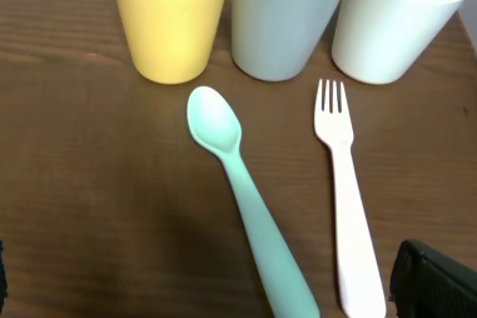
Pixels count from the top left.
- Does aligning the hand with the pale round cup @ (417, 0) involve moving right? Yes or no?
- Yes
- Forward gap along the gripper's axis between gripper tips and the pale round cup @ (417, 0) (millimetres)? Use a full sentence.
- Depth-wise, along the approach, the pale round cup @ (417, 0) lies in front of the fingers by 175 millimetres.
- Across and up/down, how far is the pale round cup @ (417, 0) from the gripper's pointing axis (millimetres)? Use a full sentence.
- Aligning the claw with the pale round cup @ (417, 0) in the gripper's frame takes 133 millimetres to the right and 30 millimetres up.
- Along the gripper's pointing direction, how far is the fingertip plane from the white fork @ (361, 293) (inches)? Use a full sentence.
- Only counting the approach direction, the white fork @ (361, 293) is forward of the fingertip plane by 2.8 inches.
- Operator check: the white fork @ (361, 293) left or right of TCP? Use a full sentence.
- Compared with the jaws, the white fork @ (361, 293) is off to the right.
